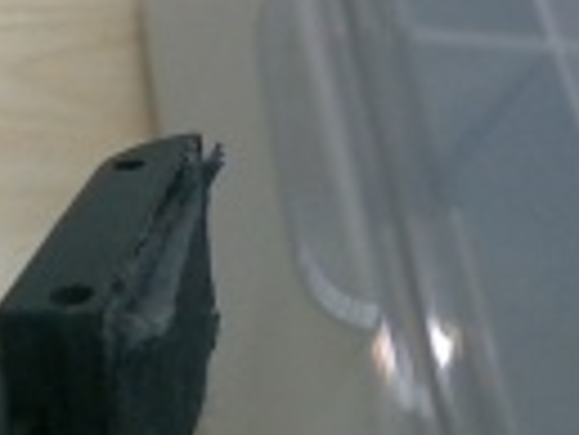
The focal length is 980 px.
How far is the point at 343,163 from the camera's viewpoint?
0.345 ft

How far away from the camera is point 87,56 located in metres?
0.200

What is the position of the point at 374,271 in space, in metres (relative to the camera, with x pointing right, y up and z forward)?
(0.009, -0.006, 0.106)

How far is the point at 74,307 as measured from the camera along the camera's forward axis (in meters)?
0.075

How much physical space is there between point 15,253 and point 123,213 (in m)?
0.096

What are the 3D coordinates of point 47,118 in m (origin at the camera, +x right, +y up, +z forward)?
(-0.046, 0.019, 0.191)

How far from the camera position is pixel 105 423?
0.245ft

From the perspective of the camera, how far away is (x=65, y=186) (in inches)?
7.36

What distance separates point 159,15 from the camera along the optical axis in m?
0.192

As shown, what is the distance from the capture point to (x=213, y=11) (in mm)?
173

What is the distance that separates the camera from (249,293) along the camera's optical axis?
15.3cm

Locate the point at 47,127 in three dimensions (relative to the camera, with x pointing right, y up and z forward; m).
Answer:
(-0.046, 0.018, 0.190)

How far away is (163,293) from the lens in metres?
0.085
